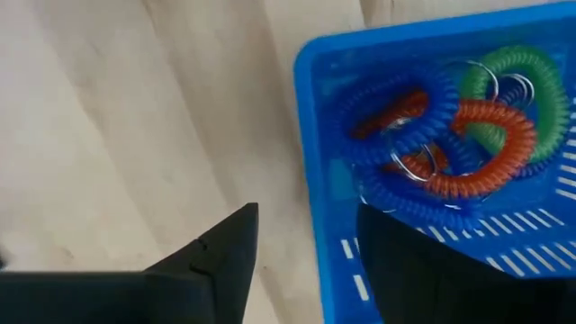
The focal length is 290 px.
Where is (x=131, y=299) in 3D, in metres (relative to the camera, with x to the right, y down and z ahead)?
(-0.018, 0.016, 0.034)

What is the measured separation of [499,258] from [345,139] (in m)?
0.11

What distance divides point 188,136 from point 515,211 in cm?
18.9

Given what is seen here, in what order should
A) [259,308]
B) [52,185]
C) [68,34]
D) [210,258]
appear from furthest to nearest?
[259,308] > [52,185] > [68,34] > [210,258]

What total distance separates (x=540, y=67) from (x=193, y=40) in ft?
0.53

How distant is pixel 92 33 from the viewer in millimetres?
131

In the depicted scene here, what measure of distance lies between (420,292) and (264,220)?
4.18 inches

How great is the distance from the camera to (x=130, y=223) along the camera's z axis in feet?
0.53

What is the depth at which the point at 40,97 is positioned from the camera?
0.456ft

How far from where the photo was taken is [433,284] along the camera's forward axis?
6.3cm

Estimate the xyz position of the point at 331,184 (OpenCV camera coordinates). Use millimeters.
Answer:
(25, 11, 158)

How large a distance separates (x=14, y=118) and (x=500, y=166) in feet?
0.75

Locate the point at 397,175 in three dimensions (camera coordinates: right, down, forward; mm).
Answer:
(51, 6, 134)

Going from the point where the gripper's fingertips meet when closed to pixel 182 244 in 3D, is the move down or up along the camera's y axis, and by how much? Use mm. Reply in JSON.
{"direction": "down", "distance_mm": 28}

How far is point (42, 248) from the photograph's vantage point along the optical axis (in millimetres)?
165

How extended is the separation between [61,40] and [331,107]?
0.419ft

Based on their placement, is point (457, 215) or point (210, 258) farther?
point (457, 215)

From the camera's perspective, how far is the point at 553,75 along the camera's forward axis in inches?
5.26

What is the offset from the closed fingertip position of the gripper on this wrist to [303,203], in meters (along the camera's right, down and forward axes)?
(0.000, 0.004, 0.053)

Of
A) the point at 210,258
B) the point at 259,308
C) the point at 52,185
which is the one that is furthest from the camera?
the point at 259,308

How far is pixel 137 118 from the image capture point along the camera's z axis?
14.4cm

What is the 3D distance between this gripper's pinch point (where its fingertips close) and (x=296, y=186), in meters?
0.05

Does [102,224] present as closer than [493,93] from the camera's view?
No

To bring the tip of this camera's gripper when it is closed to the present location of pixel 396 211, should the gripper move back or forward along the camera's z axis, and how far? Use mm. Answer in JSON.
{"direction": "forward", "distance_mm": 29}

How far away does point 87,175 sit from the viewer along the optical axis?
0.15 meters

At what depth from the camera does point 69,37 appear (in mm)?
131
